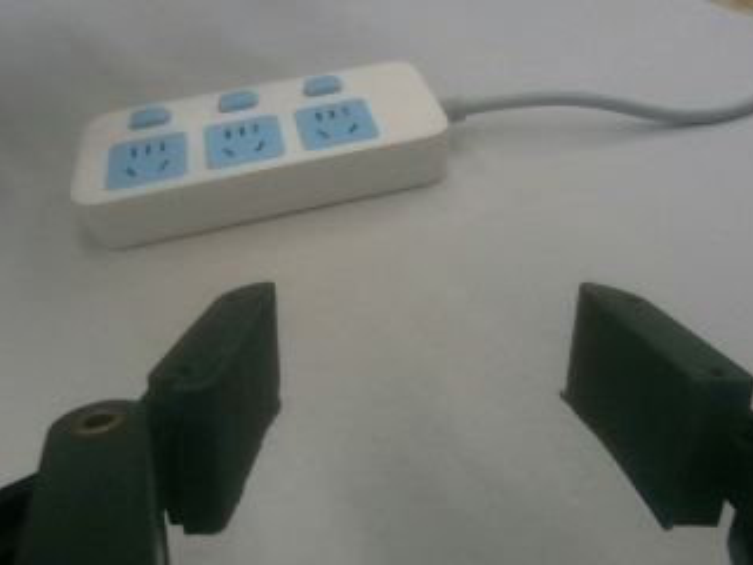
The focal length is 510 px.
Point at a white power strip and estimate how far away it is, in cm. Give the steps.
Pixel: (198, 163)
Edge pixels: (70, 189), (444, 114)
Size in the image = √((444 - 70)² + (189 - 114)²) = 381 px
Actual size ≈ 16.2 cm
Distance = focal length × actual size / size in the image = 510 × 16.2 / 381 = 21.7 cm
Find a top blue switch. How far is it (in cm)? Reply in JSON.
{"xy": [323, 85], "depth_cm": 24.5}
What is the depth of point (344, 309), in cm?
20.1
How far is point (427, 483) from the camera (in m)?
0.159
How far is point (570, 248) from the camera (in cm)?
21.5
